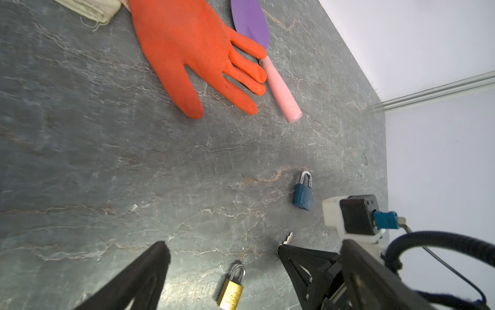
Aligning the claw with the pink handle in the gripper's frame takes 6 cm right and 3 cm up.
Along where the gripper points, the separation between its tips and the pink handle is 20 cm.
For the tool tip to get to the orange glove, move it 7 cm left, 11 cm up and 15 cm forward.
